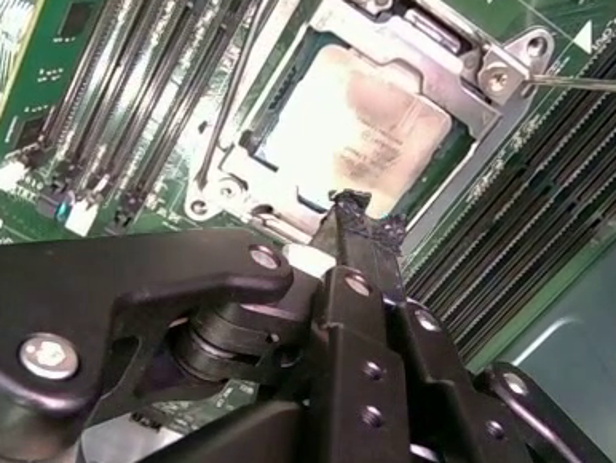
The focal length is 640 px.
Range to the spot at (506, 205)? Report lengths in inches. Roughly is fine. 8 in
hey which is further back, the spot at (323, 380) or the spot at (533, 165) the spot at (533, 165)
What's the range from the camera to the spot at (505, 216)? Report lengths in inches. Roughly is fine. 8 in
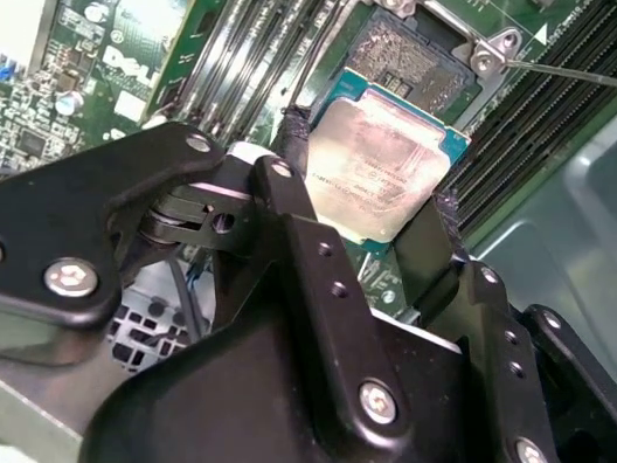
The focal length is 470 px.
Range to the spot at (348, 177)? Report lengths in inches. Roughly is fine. 6 in
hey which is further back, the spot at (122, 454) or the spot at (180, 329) the spot at (180, 329)
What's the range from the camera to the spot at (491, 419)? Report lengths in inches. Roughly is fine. 3 in
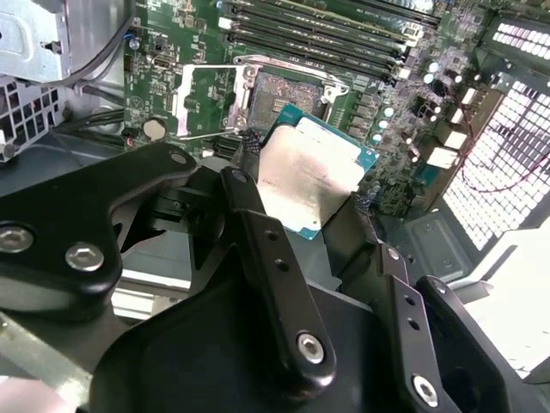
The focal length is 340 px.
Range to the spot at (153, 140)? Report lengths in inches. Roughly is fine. 13 in
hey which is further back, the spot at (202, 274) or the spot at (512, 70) the spot at (512, 70)
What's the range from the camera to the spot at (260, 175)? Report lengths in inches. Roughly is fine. 6 in
